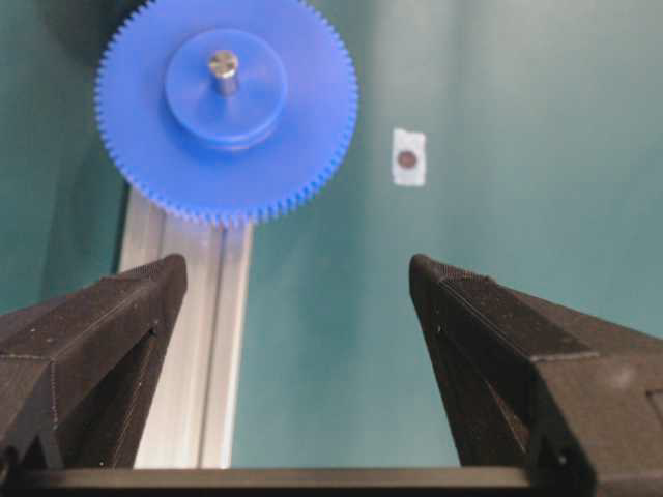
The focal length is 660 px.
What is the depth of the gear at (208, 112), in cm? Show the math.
True size: about 12.0 cm
Edges: (96, 112), (356, 112)
Size in the image = 356 - 96 = 260 px
Distance from the camera = focal length * true size / size in the image = 660 * 12.0 / 260 = 30.5 cm
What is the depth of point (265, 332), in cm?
33.2
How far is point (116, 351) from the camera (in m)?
0.120
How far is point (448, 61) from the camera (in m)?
0.379
